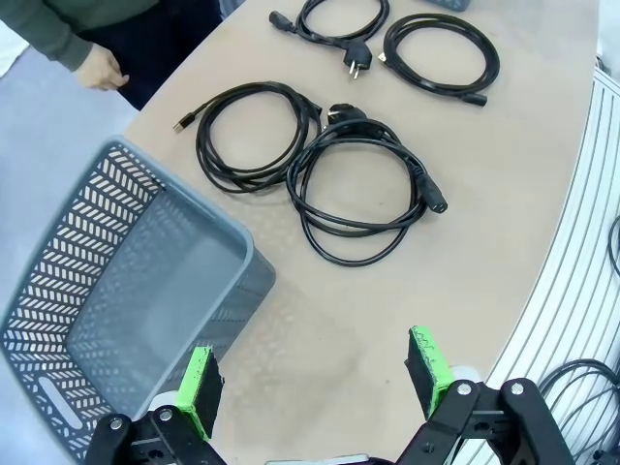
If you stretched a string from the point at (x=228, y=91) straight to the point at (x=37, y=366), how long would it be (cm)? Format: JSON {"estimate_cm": 44.9}
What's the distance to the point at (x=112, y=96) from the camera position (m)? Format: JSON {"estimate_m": 1.541}
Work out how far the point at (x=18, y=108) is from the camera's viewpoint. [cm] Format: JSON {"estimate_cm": 168.0}
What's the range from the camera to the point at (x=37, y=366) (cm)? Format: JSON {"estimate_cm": 32.1}
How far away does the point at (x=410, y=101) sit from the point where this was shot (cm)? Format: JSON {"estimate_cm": 42.1}
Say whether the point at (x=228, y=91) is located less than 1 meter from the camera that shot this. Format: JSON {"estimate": true}
